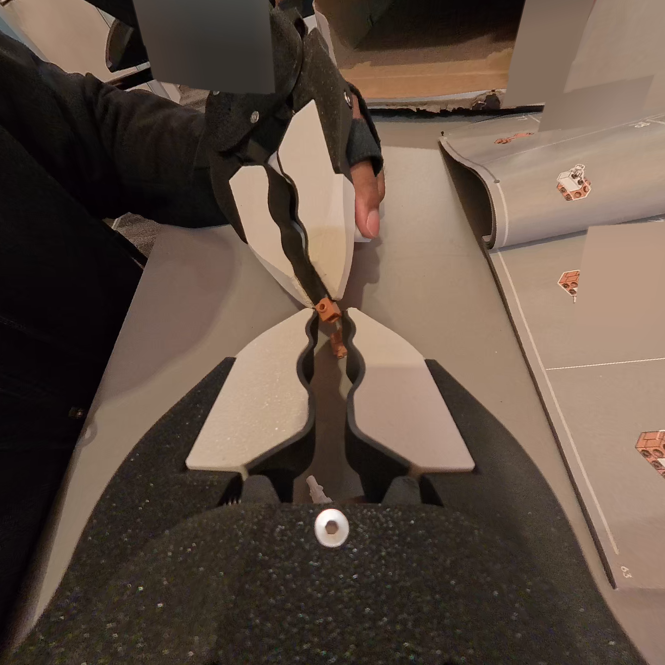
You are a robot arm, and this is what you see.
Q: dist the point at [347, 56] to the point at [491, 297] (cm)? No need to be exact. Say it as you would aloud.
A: forty-two centimetres
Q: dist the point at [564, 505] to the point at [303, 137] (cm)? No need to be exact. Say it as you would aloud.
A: twenty-one centimetres
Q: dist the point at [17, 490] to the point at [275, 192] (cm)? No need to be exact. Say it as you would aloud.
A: twenty-five centimetres
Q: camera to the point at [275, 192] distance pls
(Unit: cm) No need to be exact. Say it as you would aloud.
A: fifteen centimetres
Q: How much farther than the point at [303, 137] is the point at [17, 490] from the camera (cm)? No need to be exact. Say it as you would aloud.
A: five centimetres
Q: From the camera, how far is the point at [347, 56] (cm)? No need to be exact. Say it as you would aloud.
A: thirty-nine centimetres
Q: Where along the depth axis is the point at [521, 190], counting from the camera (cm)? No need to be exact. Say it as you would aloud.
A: seventeen centimetres
